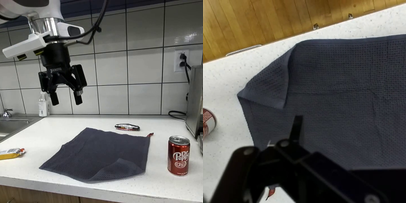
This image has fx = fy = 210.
range delta the point at column 210, row 13 minus the point at column 236, row 76 (cm):
82
more remote of the point at column 379, row 102 and the point at column 301, row 25:
point at column 301, row 25
measured distance the dark grey-blue cloth at column 349, row 70 to the point at column 232, row 130 (cm):
28
sensor-to-dark grey-blue cloth at column 349, row 70 distance (cm):
36
the point at column 228, row 46 or the point at column 232, row 130 nearer camera:
point at column 232, row 130
the point at column 374, row 73 → the point at column 210, row 13 length (cm):
118
range to the point at column 374, row 73 (cm):
36
